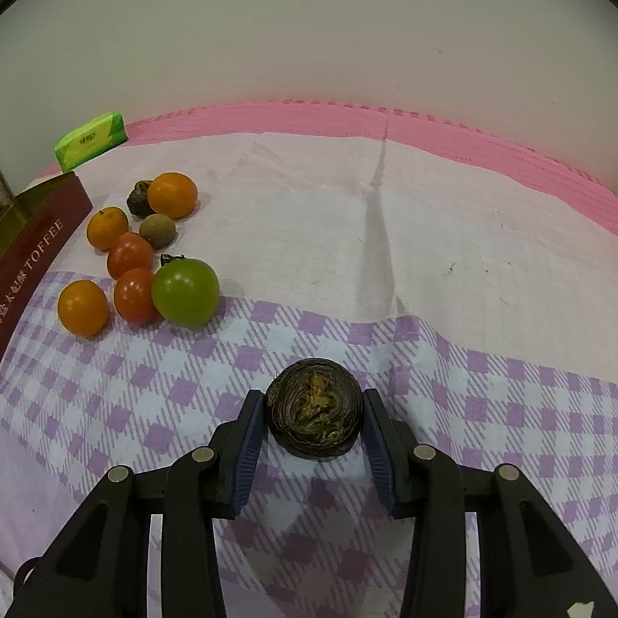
(1) For a 0.8 inches opening, is the dark brown wrinkled fruit @ 313,412 narrow enough? Write 1 for yes and 0 for no.
Solution: 0
(2) What depth does the camera see the pink mat @ 408,128 at in inches? A rough figure will do.
Solution: 12
(3) Range to the dark brown wrinkled fruit @ 313,412 in inches? A rough figure will do.
Solution: 4
(4) How far is the large green tomato @ 184,293 away from the pink mat @ 408,128 in inches? A rough figure will do.
Solution: 14
(5) which one is more distant the small brown-green fruit @ 157,231 or the large green tomato @ 184,293
Solution: small brown-green fruit
